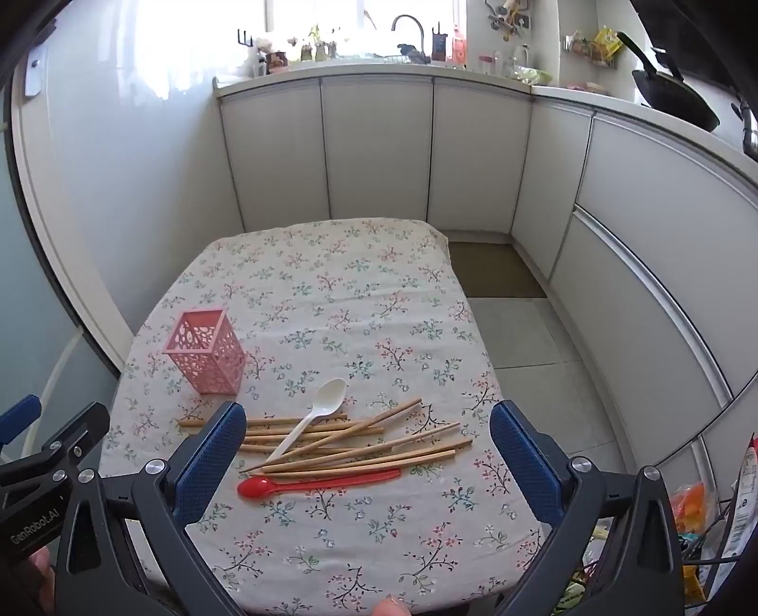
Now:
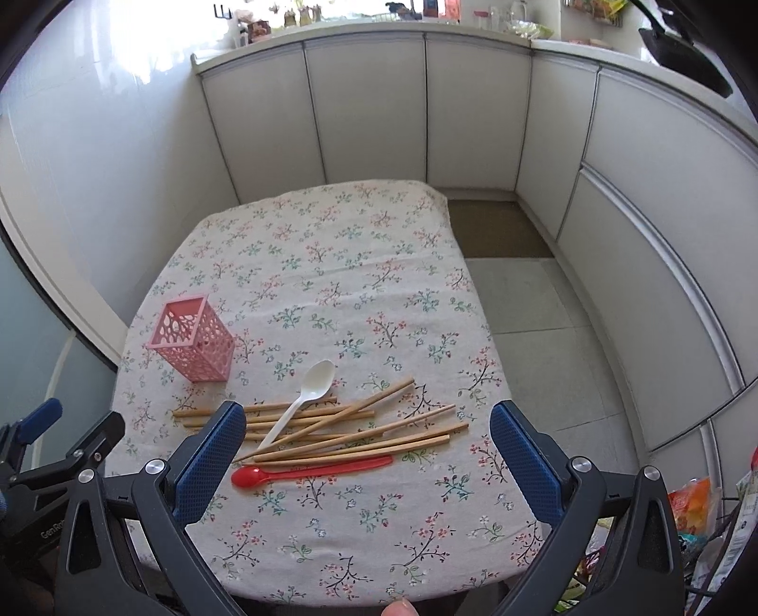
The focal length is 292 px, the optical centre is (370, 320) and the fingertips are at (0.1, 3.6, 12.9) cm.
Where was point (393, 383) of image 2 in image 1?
[401, 403]
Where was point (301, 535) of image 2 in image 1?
[309, 545]
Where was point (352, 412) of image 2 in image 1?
[362, 428]
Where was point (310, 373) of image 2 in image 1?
[321, 390]
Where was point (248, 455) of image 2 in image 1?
[256, 466]
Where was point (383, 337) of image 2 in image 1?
[391, 361]
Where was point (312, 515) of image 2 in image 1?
[321, 526]
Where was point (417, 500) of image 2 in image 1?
[425, 511]
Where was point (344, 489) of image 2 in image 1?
[353, 501]
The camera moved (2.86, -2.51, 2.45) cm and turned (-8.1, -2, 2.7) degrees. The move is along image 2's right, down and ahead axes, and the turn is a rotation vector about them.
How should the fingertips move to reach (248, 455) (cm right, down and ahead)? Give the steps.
Match in image 1: (256, 466)
Lens distortion: large, but it mostly cancels out here
Without the rotation = (256, 466) rotated by (8.1, 2, -2.7) degrees = (279, 421)
Shift in y = 421 - 455 = -34 px
Pixels from centre = 421 - 320 = 101 px
Depth = (focal length × move down - pixels from centre × move ahead) / shift = (292 × (-2.51) - 101 × 2.45) / (-34) = (-732.92 - 247.45) / (-34) = -980.37 / (-34) = 28.8 cm
Right of the camera ≈ -14.0 cm
Down from the camera ≈ 15.6 cm
Offset = (right, down, depth) - fingertips = (-14.0, 15.6, 28.8) - (0.1, 3.6, 12.9) = (-14.1, 12.0, 15.9) cm
Would the fingertips close on that exact spot? no
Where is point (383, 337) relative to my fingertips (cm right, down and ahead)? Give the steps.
Match in image 1: (391, 361)
Lens distortion: small
Without the rotation = (391, 361) rotated by (8.1, 2, -2.7) degrees = (402, 318)
Shift in x = 402 - 383 = 19 px
Pixels from centre = 402 - 370 = 32 px
Depth = (focal length × move right - pixels from centre × move ahead) / shift = (292 × 2.86 - 32 × 2.45) / 19 = (835.12 - 78.4) / 19 = 756.72 / 19 = 39.8 cm
Right of the camera = (x - centre x) × depth / focal length = (383 - 370) × 39.8 / 292 = 1.8 cm
Down from the camera = (y - centre y) × depth / focal length = (337 - 320) × 39.8 / 292 = 2.3 cm
Offset = (right, down, depth) - fingertips = (1.8, 2.3, 39.8) - (0.1, 3.6, 12.9) = (1.7, -1.3, 26.9) cm
Would the fingertips close on that exact spot? no
